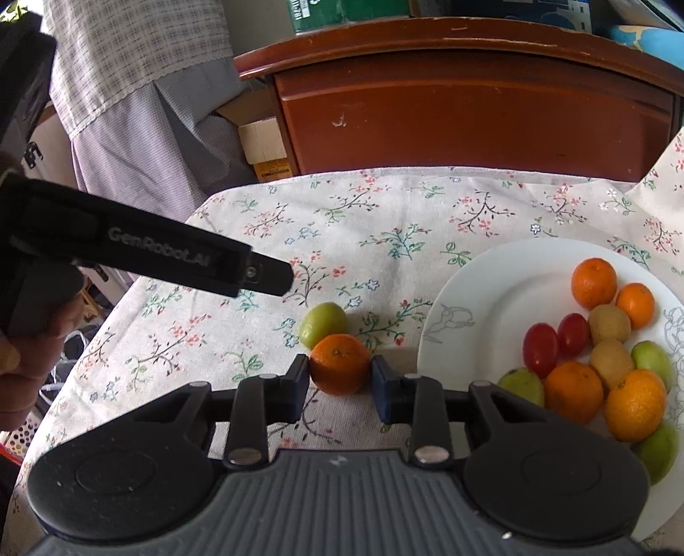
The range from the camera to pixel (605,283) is 0.138m.
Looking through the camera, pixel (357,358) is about 0.133m away.
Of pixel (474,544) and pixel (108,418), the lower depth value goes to pixel (474,544).
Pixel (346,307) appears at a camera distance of 0.206m.
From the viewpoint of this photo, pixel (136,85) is 0.350m away.
